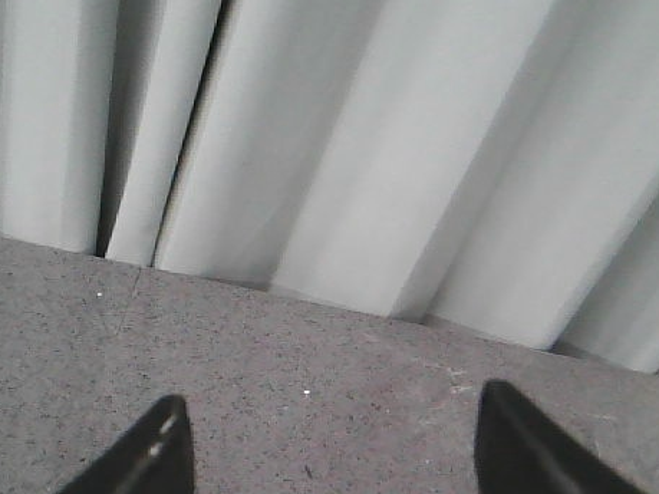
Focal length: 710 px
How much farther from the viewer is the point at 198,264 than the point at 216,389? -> ~3.7 inches
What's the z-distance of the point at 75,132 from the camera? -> ~22.2 inches
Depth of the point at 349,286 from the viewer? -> ~27.3 inches
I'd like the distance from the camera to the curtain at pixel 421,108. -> ~22.8 inches
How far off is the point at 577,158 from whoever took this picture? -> ~24.2 inches
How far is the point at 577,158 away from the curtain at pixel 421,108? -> ~5.9 inches
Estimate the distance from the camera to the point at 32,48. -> ~20.9 inches
